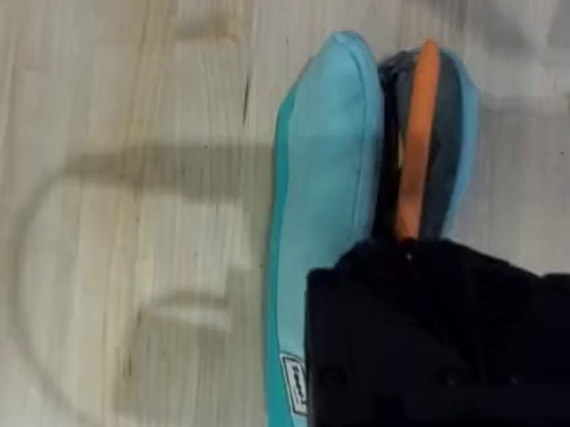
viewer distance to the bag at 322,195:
22.3 cm
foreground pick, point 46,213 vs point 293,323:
point 293,323
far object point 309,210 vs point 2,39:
point 2,39
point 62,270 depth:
29.2 cm
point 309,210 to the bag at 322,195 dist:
1.0 cm
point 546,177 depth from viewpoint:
31.4 cm
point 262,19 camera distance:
30.3 cm
